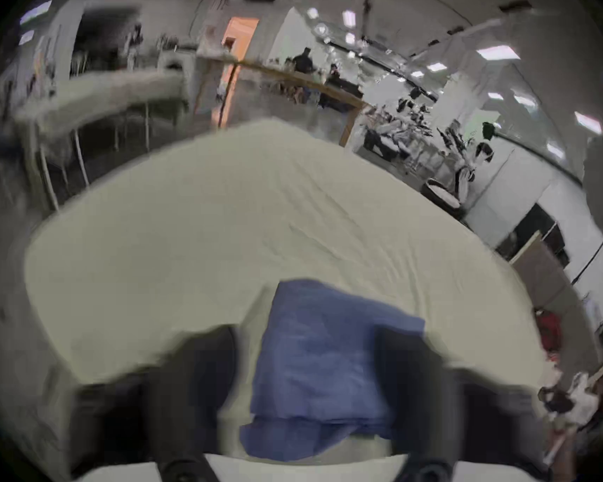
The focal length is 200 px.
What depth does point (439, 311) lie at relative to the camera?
0.342m

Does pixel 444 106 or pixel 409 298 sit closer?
pixel 409 298

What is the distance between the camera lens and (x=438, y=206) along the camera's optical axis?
215.2 cm

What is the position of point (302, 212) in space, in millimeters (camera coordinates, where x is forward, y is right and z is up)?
(417, 3, 60)

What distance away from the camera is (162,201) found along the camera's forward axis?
0.980 feet

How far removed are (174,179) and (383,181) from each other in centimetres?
78.5

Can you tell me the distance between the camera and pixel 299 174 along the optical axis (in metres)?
0.542

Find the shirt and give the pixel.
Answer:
(333, 363)

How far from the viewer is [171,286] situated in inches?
8.34

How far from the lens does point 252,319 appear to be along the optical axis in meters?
0.224

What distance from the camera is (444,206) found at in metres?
2.106

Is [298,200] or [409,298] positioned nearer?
[409,298]

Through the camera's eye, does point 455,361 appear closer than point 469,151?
Yes

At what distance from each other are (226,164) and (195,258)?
0.978 ft

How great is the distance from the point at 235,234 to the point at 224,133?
496 mm

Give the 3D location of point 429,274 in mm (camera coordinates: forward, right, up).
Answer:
(427, 317, -84)

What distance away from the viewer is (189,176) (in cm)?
37.2

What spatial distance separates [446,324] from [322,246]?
0.312 m
